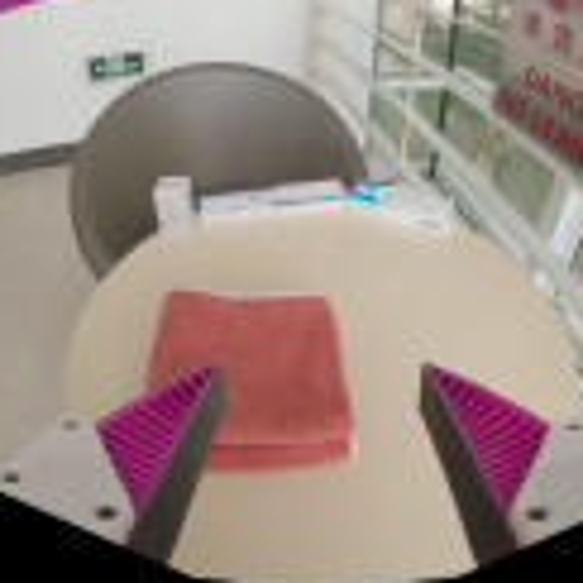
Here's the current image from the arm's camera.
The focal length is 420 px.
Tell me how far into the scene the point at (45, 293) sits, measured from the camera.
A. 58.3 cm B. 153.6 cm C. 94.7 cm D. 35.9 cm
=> B
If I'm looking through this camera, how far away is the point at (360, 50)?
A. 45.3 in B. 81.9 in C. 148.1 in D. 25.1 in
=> B
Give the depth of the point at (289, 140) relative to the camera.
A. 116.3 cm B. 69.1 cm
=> A
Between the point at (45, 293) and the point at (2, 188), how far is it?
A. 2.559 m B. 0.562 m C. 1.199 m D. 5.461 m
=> C
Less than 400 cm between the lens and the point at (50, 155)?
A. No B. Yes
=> B
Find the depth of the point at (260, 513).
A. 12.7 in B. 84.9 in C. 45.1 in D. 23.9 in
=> A
